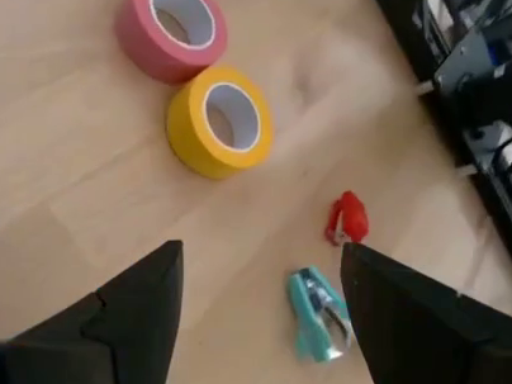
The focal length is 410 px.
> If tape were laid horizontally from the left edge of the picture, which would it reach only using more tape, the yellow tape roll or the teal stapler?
the teal stapler
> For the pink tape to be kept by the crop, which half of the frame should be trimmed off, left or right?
right
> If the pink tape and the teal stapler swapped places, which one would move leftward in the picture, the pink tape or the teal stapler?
the teal stapler
